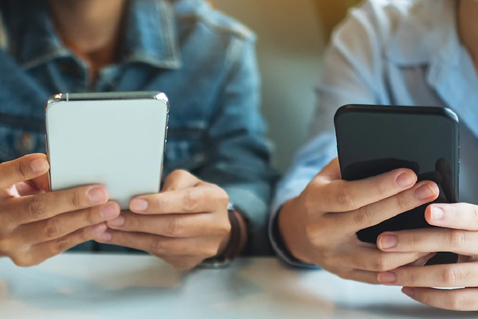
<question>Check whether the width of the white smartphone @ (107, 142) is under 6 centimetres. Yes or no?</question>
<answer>no</answer>
